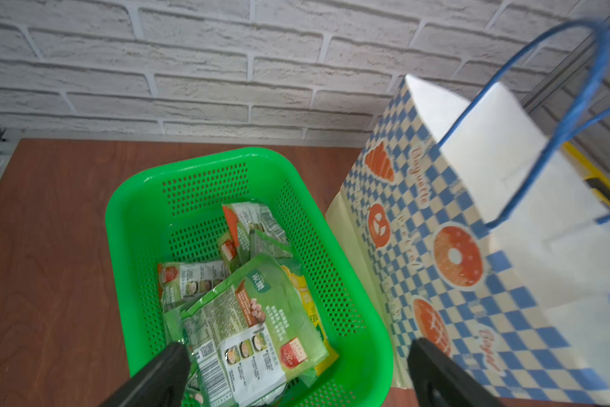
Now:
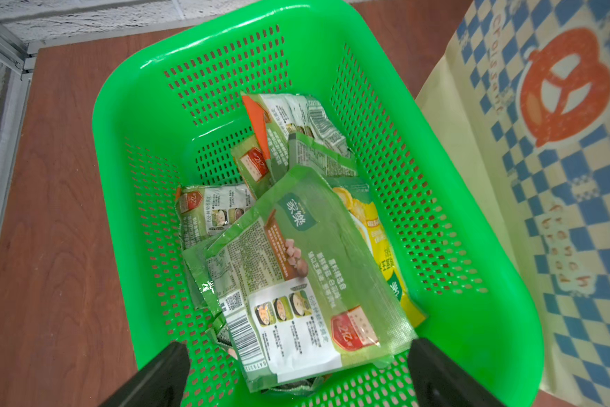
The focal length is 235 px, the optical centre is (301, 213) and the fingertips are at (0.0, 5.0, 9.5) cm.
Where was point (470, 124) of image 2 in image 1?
[354, 231]
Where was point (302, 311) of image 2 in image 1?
[260, 347]
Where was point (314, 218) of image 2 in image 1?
[269, 284]
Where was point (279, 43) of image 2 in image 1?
[244, 171]
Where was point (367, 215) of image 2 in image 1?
[300, 283]
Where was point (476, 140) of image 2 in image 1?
[357, 240]
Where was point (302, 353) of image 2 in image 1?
[259, 378]
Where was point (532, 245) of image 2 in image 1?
[382, 297]
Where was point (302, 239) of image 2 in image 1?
[262, 298]
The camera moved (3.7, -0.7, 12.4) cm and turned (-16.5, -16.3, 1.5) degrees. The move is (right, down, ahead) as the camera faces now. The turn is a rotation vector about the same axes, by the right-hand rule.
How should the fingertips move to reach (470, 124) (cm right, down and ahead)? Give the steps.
In image 1: (354, 231)
Lens distortion: small
Corrected for the turn = (354, 231) rotated by (16.5, 16.3, -1.5) degrees = (433, 158)
Parallax in x = 433 - 470 = -37 px
Pixels from centre = 433 - 301 = 132 px
Depth = (focal length * move right - pixels from centre * move ahead) / parallax = (235 * 3.7 - 132 * 12.4) / (-37) = (869.5 - 1636.8) / (-37) = -767.3 / (-37) = 20.7 cm
Right of the camera ≈ 15.0 cm
Down from the camera ≈ -7.4 cm
Offset = (right, down, depth) - fingertips = (15.0, -7.4, 20.7) - (0.0, 5.0, 9.5) = (15.0, -12.4, 11.2) cm
Between the fingers? no
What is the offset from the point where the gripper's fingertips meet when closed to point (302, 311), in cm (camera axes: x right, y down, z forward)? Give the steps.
In image 1: (260, 347)
Lens distortion: small, but non-square pixels can throw off triangulation
Depth ≈ 17.3 cm
Right of the camera ≈ 0.1 cm
Down from the camera ≈ 6.8 cm
Offset = (right, down, depth) - fingertips = (0.1, 6.8, 17.3) - (0.0, 5.0, 9.5) = (0.1, 1.8, 7.8) cm
Between the fingers? no
